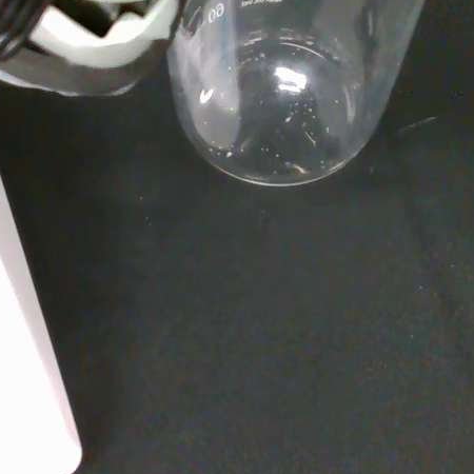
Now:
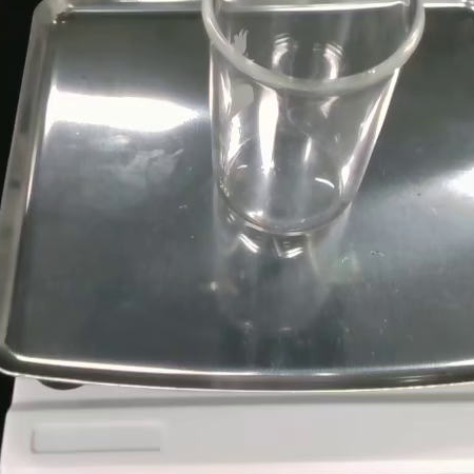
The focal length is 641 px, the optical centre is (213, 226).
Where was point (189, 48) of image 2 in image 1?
out of view
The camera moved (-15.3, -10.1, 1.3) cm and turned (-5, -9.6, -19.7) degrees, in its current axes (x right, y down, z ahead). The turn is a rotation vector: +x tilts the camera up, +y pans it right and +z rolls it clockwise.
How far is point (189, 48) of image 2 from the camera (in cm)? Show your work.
Match in image 1: out of view, so can't triangulate
Depth by eye ≈ 25.5 cm
